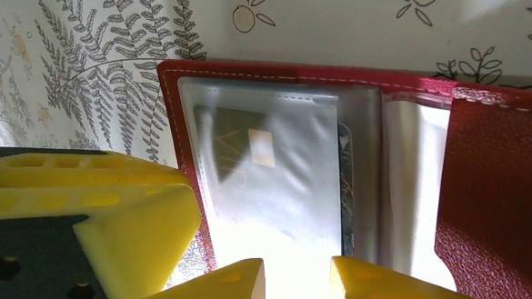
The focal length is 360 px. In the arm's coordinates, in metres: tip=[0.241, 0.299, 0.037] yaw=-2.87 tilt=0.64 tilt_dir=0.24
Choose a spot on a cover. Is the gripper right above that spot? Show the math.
Cover: pixel (508, 221)
Where the gripper would land: (325, 245)
Offset right in the image ≈ 0.042 m
Offset up in the image ≈ 0.025 m
Image right, in the arm's axes = (cos(yaw), sin(yaw)) = (cos(-2.87), sin(-2.87)) = (-0.963, -0.268)
Image up, in the arm's axes = (-sin(yaw), cos(yaw)) = (0.268, -0.963)
Move = offset right × image right + offset up × image up = 0.042 × (-0.963, -0.268) + 0.025 × (0.268, -0.963) = (-0.034, -0.035) m
New position = tip + move = (0.241, 0.299) + (-0.034, -0.035) = (0.207, 0.264) m
Distance to move = √((-0.034)² + (-0.035)²) = 0.049 m
Lined up (within 0.02 m)? 0.049 ≥ 0.02, so no
